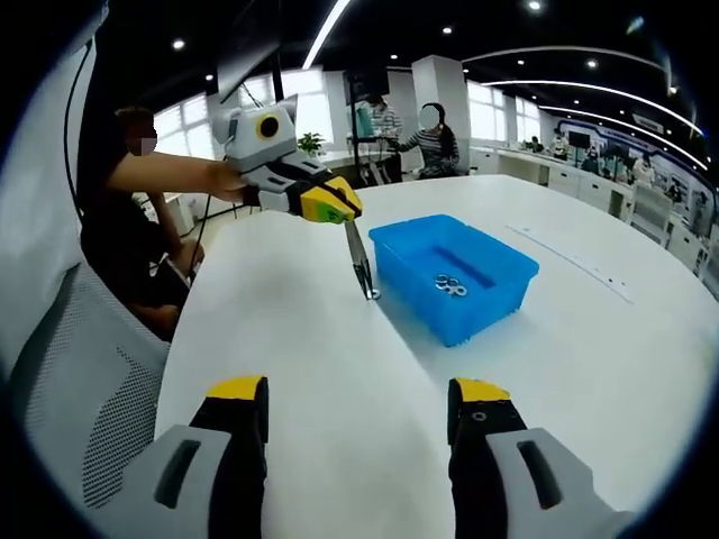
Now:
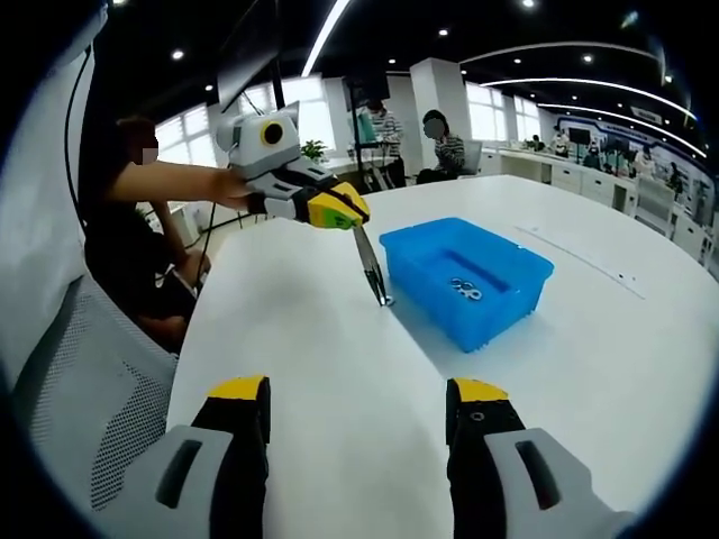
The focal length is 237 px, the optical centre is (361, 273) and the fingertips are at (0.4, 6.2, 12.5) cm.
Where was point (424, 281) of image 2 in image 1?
[410, 276]
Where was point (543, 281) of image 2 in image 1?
[528, 280]
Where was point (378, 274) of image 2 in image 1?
[366, 269]
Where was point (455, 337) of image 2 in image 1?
[438, 332]
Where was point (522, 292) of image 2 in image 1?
[507, 290]
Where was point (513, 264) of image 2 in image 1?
[500, 262]
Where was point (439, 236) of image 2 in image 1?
[428, 232]
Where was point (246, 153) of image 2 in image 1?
[242, 146]
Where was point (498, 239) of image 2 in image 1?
[485, 237]
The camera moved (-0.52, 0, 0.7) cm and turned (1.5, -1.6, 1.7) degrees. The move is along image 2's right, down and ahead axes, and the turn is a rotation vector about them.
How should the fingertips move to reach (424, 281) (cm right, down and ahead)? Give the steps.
In image 1: (410, 276)
Lens distortion: small
With the camera's turn undone = (410, 276) rotated by (-1.5, 1.6, -1.7) degrees = (417, 281)
Parallax in x = 417 - 424 = -7 px, too small to triangulate
Depth by eye ≈ 21.5 cm
Right of the camera = (x - centre x) · depth / focal length = (424 - 361) · 21.5 / 237 = 5.7 cm
Down from the camera = (y - centre y) · depth / focal length = (281 - 273) · 21.5 / 237 = 0.7 cm
Offset = (right, down, depth) - fingertips = (5.7, 0.7, 21.5) - (0.4, 6.2, 12.5) = (5.3, -5.5, 9.0) cm
Would closing now pinch that exact spot? no
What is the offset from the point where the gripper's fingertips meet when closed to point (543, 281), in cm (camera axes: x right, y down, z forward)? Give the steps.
In image 1: (528, 280)
Lens distortion: too large to triangulate
Depth by eye ≈ 16.6 cm
Right of the camera ≈ 16.2 cm
Down from the camera ≈ 0.7 cm
Offset = (right, down, depth) - fingertips = (16.2, 0.7, 16.6) - (0.4, 6.2, 12.5) = (15.8, -5.5, 4.1) cm
Would closing now pinch that exact spot? no
